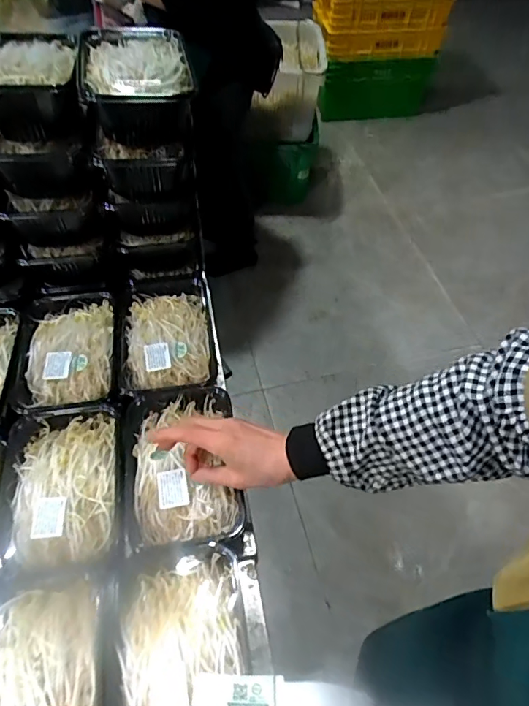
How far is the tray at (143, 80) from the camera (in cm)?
58.2
